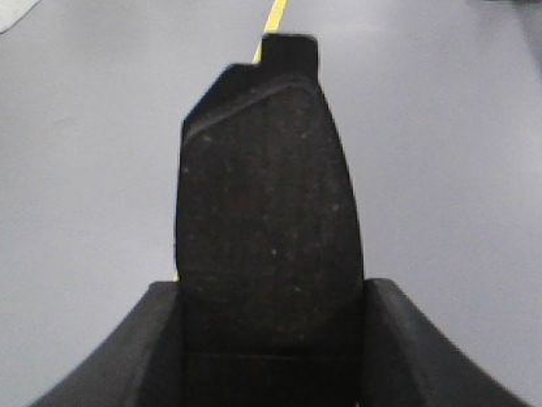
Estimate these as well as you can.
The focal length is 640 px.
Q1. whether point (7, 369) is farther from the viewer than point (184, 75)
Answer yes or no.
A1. No

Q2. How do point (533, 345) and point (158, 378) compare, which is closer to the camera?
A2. Point (158, 378) is the nearer one.

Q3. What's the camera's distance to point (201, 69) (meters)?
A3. The depth is 2.42 meters.

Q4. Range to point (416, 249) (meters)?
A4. Around 1.61 meters.

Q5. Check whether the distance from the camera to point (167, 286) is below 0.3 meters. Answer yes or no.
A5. Yes

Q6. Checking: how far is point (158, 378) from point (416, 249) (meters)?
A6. It's about 1.55 meters.

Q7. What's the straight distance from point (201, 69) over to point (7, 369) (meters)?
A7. Somewhere around 1.37 meters.

